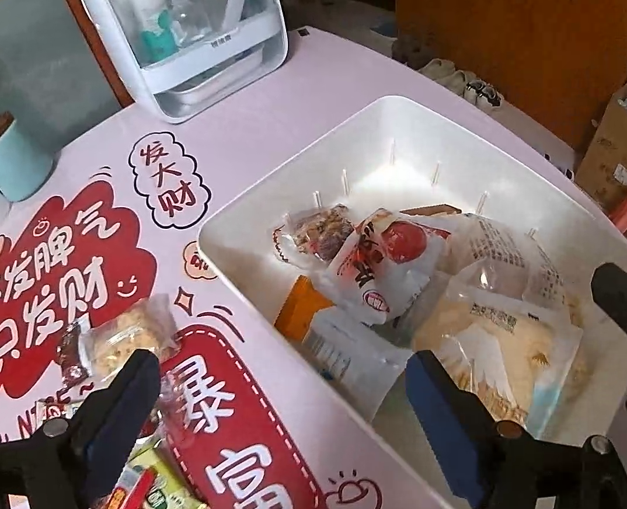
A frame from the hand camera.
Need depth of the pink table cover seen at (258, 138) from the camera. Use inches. 17.6 inches
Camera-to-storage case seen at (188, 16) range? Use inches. 15.4 inches
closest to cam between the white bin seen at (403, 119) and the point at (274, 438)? the point at (274, 438)
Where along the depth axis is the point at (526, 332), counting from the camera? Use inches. 9.1 inches
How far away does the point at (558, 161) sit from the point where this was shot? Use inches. 52.7 inches
